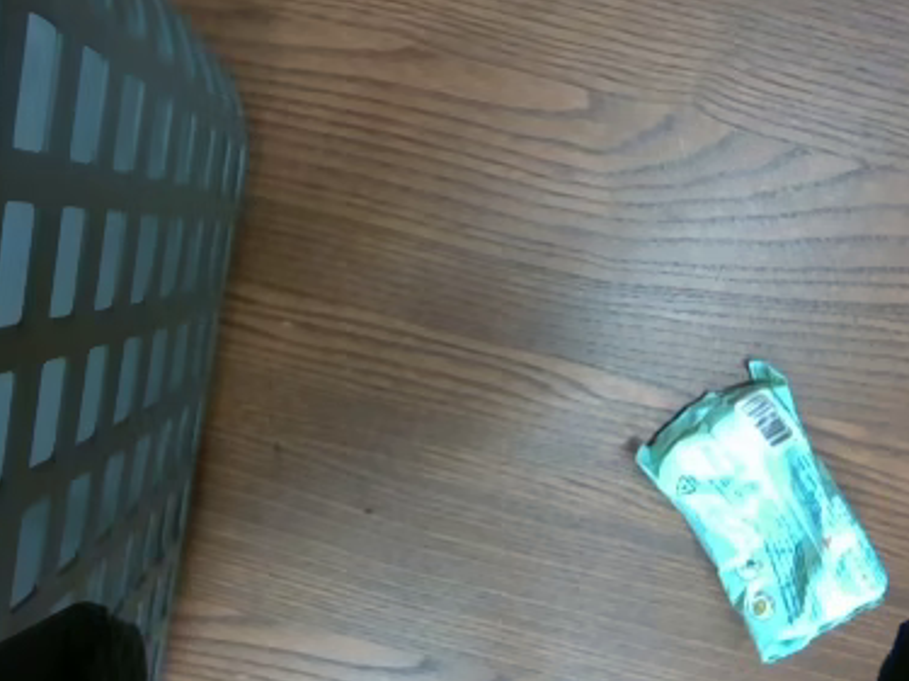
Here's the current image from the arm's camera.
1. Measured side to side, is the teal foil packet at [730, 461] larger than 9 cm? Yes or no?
no
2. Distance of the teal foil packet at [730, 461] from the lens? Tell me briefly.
The teal foil packet at [730, 461] has a depth from the camera of 35.7 cm.
